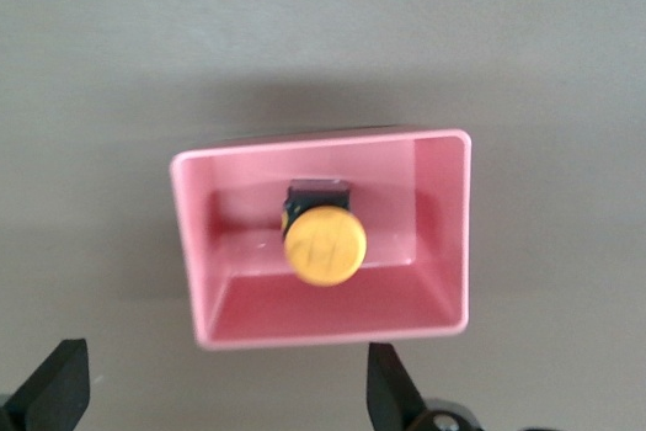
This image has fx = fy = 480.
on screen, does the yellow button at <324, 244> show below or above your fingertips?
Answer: Above.
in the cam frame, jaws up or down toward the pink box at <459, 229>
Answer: Up.
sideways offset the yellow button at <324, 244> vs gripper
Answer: 41 mm to the right.
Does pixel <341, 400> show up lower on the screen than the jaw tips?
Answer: Yes.
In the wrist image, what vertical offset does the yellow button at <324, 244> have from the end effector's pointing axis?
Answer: 21 mm up.
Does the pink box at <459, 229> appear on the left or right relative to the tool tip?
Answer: Right.
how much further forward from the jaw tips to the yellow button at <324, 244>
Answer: About 71 mm.
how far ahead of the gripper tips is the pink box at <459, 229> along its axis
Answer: About 87 mm.
